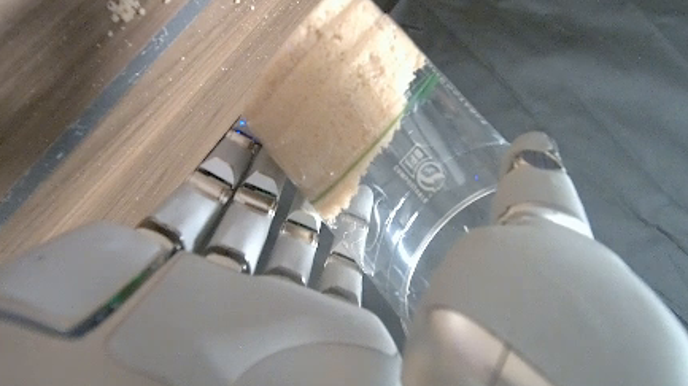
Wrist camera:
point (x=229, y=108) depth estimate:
40.7 centimeters
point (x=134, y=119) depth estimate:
22.9 centimeters
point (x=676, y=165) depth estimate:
68.6 centimeters
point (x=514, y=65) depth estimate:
61.2 centimeters
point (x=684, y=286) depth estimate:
66.4 centimeters
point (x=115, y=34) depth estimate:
16.2 centimeters
